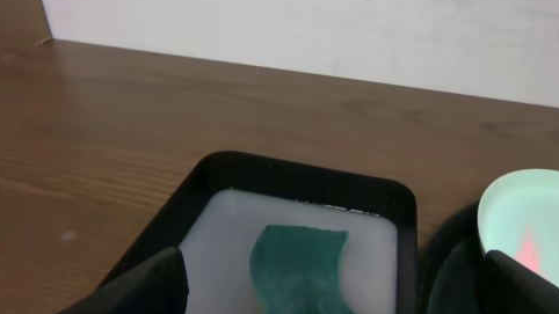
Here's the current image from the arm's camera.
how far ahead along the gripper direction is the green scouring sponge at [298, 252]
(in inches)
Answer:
approx. 5.2 inches
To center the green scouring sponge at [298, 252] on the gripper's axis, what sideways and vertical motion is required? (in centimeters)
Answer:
2.4 centimeters left, then 11.7 centimeters down
